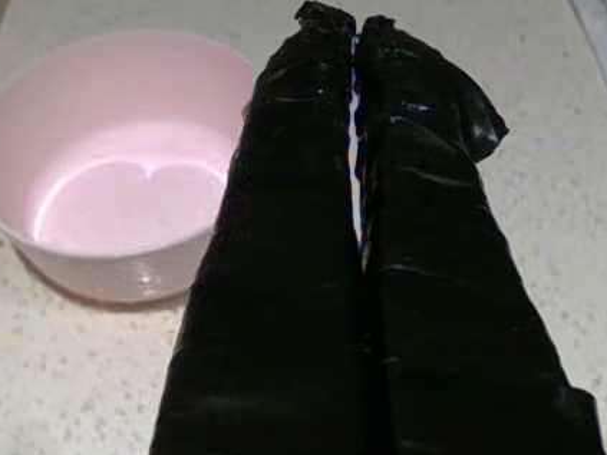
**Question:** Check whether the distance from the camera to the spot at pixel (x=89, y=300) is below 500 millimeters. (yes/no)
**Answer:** yes

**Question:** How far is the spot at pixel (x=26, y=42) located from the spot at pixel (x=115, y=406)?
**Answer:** Best guess: 205 millimeters.

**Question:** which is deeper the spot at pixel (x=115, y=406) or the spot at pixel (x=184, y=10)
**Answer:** The spot at pixel (x=184, y=10) is the more distant one.

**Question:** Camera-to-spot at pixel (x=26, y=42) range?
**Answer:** I'd say 456 millimeters.

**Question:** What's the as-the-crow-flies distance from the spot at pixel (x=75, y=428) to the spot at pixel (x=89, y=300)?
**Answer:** About 52 millimeters.

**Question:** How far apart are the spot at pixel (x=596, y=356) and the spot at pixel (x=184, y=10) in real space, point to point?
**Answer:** 256 millimeters

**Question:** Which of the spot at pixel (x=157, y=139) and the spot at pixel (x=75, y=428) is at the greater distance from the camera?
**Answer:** The spot at pixel (x=157, y=139) is more distant.

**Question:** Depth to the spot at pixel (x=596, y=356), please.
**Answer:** Around 352 millimeters.

